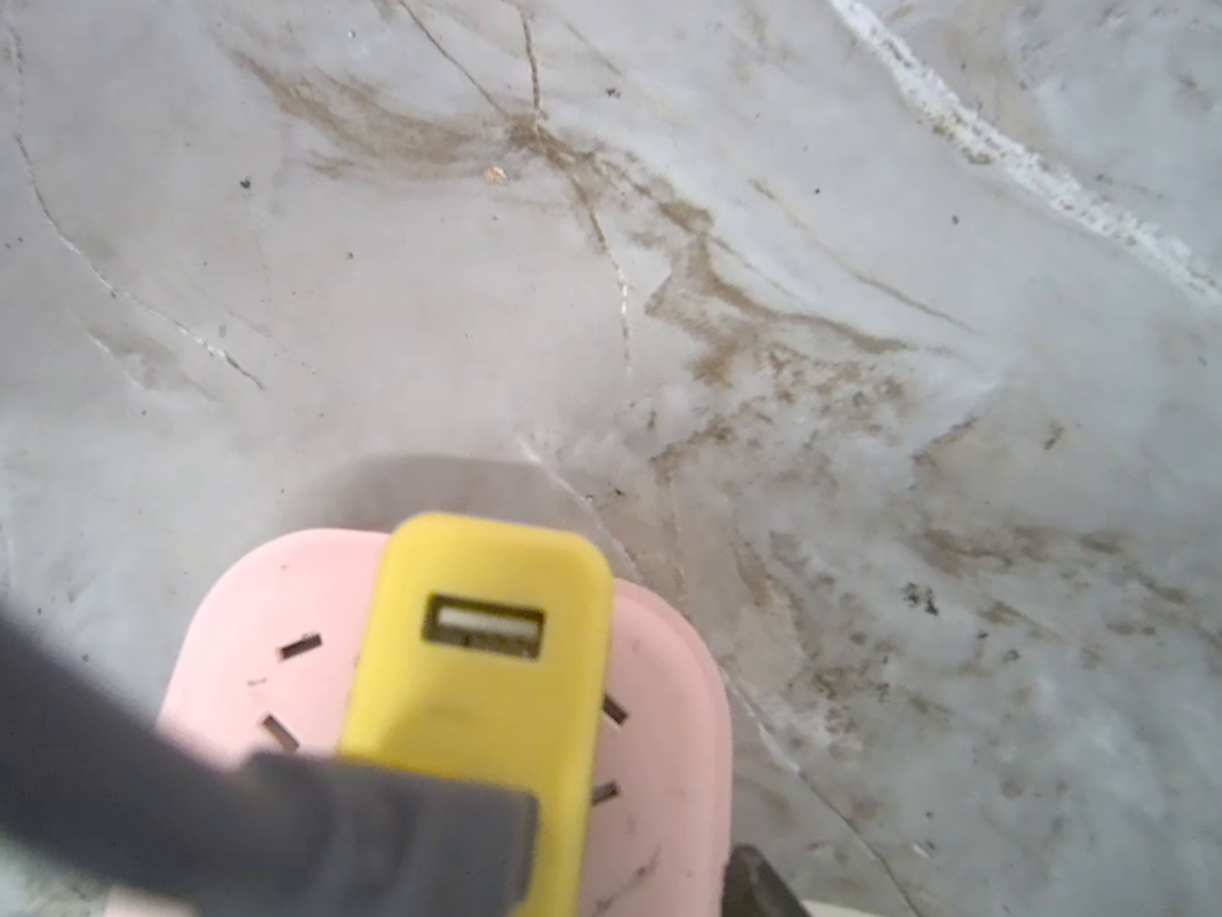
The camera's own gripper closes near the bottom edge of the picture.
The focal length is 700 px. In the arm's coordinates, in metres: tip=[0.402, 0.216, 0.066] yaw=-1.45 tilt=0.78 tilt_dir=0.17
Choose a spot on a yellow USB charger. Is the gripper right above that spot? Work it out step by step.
Yellow USB charger: at (480, 710)
Going straight down, the gripper lands at: (529, 888)
Offset right in the image ≈ -0.003 m
Offset up in the image ≈ 0.019 m
Image right, in the arm's axes = (cos(yaw), sin(yaw)) = (cos(-1.45), sin(-1.45)) = (0.121, -0.993)
Image up, in the arm's axes = (-sin(yaw), cos(yaw)) = (0.993, 0.121)
Move = offset right · image right + offset up · image up = -0.003 · (0.121, -0.993) + 0.019 · (0.993, 0.121) = (0.019, 0.005) m
Goal = tip + move = (0.402, 0.216) + (0.019, 0.005) = (0.421, 0.221) m
Length of the move = √(0.019² + 0.005²) = 0.01965 m
Lined up (within 0.02 m)? 0.01965 < 0.02, so yes
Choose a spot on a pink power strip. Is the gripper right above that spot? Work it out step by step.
Pink power strip: at (242, 689)
Going straight down, the gripper lands at: (529, 888)
Offset right in the image ≈ -0.049 m
Offset up in the image ≈ 0.024 m
Image right, in the arm's axes = (cos(yaw), sin(yaw)) = (cos(-1.45), sin(-1.45)) = (0.121, -0.993)
Image up, in the arm's axes = (-sin(yaw), cos(yaw)) = (0.993, 0.121)
Move = offset right · image right + offset up · image up = -0.049 · (0.121, -0.993) + 0.024 · (0.993, 0.121) = (0.018, 0.052) m
Goal = tip + move = (0.402, 0.216) + (0.018, 0.052) = (0.420, 0.268) m
Length of the move = √(0.018² + 0.052²) = 0.055 m
Lined up (within 0.02 m)? 0.055 ≥ 0.02, so no
